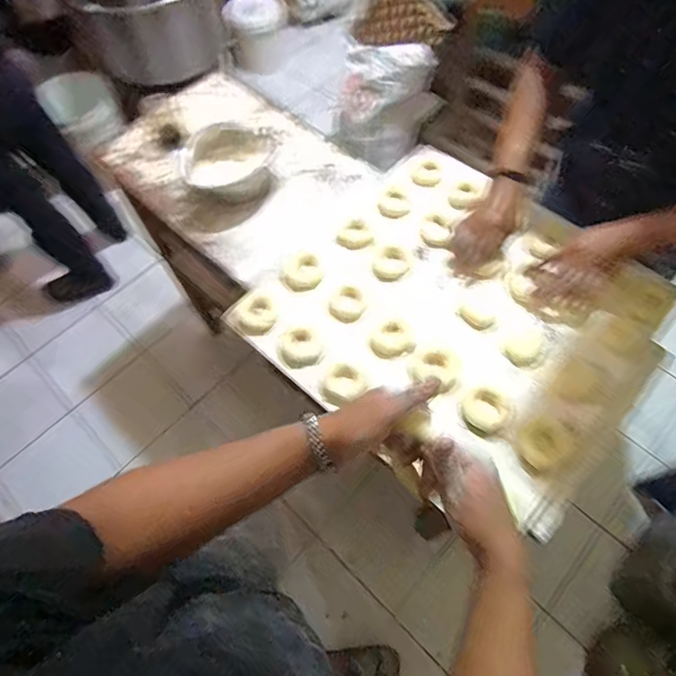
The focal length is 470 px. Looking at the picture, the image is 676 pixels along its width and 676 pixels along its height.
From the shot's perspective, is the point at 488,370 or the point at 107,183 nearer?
the point at 488,370

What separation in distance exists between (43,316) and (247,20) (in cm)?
180.0

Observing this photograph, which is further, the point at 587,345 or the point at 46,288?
the point at 46,288

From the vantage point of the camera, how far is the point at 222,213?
0.979 m

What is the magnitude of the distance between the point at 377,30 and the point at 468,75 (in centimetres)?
39.1

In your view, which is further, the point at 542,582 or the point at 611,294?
the point at 542,582

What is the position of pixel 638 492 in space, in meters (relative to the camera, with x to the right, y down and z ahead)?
(0.922, 0.475, 1.433)

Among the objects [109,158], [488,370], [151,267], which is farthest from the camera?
[151,267]

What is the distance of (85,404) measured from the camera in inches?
69.55

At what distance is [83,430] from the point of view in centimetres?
177.5

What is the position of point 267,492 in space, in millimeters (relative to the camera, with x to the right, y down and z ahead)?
(-66, 144, 436)

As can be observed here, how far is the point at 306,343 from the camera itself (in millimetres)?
796

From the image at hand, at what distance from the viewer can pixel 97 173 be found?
2100mm

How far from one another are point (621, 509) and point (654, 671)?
41.2 centimetres

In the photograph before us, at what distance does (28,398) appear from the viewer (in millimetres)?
1908

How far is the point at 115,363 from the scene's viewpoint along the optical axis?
180.5 centimetres

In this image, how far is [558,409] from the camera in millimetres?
717

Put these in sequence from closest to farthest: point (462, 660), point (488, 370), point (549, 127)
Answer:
point (462, 660) → point (488, 370) → point (549, 127)

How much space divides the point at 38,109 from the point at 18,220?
482mm

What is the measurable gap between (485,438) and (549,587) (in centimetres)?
97.6

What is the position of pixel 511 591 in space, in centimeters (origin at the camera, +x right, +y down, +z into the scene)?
(14.6, 21.4, 39.4)

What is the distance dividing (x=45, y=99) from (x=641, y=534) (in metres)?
2.562

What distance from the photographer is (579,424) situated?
0.711 meters
